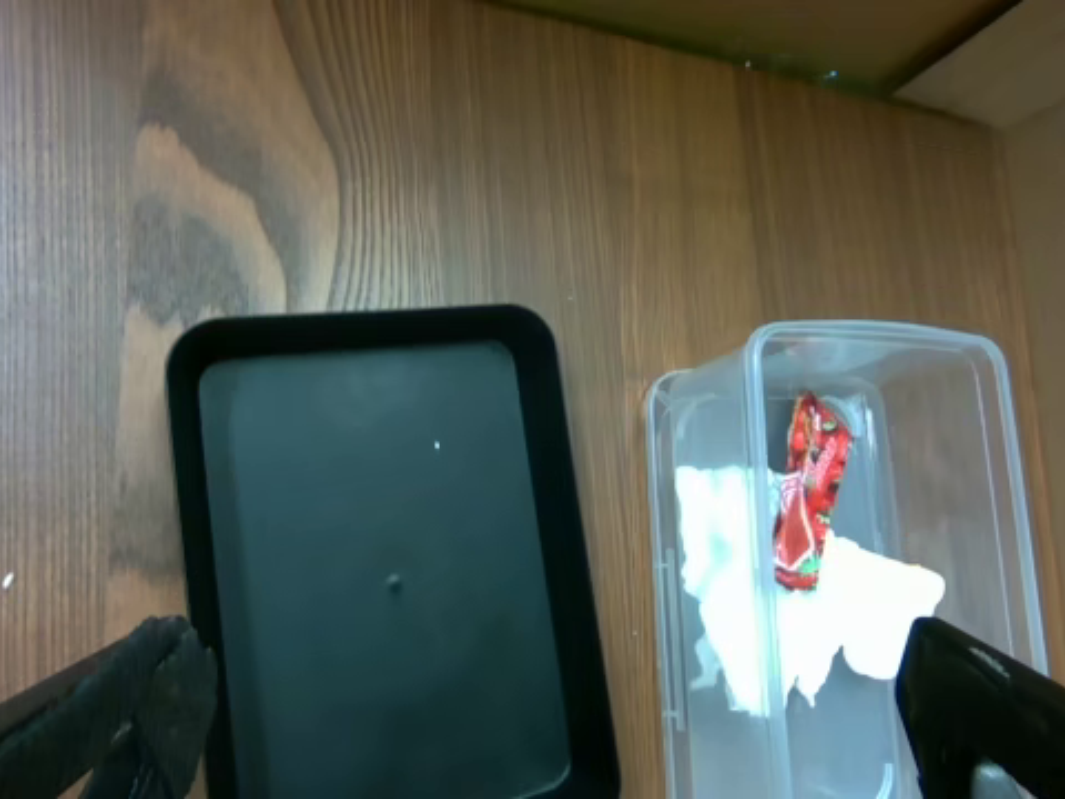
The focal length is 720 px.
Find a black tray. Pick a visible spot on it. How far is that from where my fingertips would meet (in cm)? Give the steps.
Where the fingertips would meet: pixel (548, 655), depth ≈ 9.5 cm
Black tray: pixel (384, 533), depth ≈ 37.4 cm
Forward = object depth - fingertip depth = 37.4 - 9.5 = 27.9 cm
Right of the fingertips ≈ -8.8 cm
Down from the fingertips ≈ 3.6 cm
Straight-line distance = √(forward² + right² + down²) = √(27.9² + (-8.8)² + 3.6²) = 29.5 cm
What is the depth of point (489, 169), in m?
0.43
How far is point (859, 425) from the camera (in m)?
0.51
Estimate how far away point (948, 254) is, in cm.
56.6
